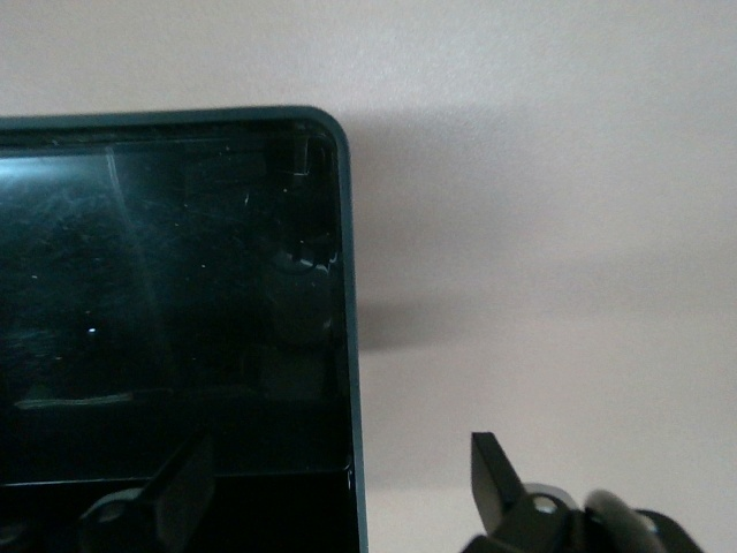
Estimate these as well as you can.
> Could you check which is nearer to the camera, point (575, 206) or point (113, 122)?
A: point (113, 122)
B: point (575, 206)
A
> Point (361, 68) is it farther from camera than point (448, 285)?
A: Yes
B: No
B
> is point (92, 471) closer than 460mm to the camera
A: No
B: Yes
B
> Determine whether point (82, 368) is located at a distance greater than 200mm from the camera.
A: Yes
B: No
A
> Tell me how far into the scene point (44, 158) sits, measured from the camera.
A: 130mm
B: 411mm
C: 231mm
C
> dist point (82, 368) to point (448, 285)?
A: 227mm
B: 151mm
A
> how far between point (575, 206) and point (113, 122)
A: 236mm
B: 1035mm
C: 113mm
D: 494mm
A
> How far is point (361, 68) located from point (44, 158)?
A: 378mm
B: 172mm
B
